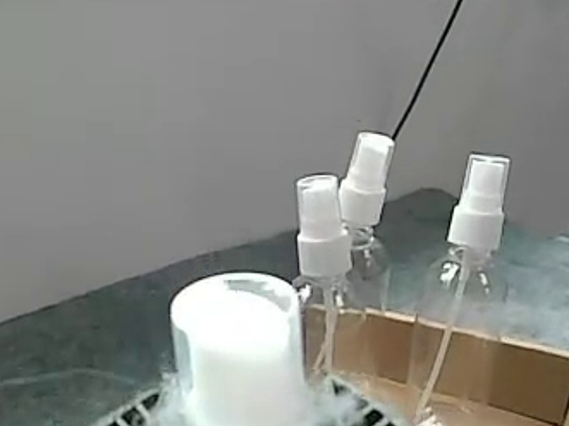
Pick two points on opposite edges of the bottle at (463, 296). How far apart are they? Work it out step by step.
Physical size ≈ 3.9 cm
Edges: (423, 289), (504, 304)
Size in pixels = √((504 - 423)² + (304 - 289)²) = 82 px
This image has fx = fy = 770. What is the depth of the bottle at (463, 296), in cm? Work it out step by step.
Distance = focal length × physical size / size in pixels = 770 × 3.9 / 82 = 36.6 cm
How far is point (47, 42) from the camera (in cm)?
46.4
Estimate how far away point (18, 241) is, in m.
0.50
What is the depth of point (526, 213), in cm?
90.7
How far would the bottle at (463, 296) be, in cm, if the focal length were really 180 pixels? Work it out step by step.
Distance = focal length × physical size / size in pixels = 180 × 3.9 / 82 = 8.6 cm
